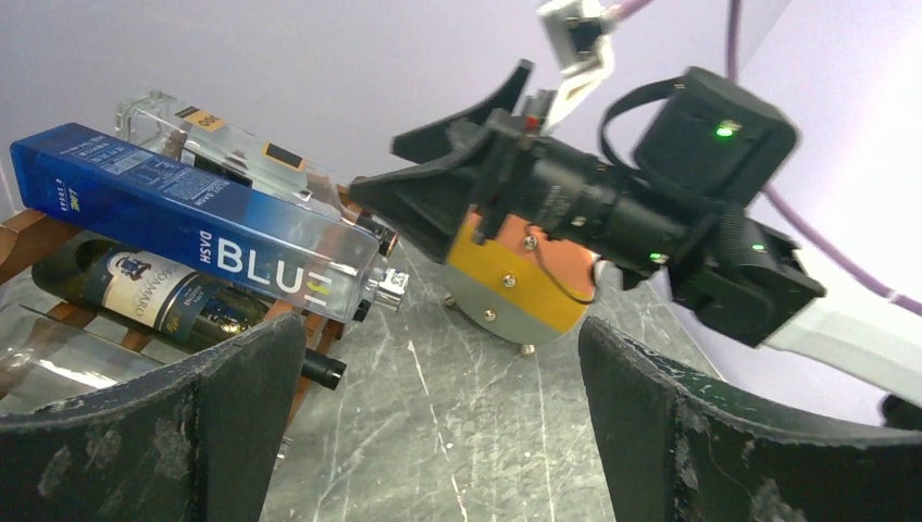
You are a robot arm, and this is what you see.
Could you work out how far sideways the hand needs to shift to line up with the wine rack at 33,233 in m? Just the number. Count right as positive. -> -0.327
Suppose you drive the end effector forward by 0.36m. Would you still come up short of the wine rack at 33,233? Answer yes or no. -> no
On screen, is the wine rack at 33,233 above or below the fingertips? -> above
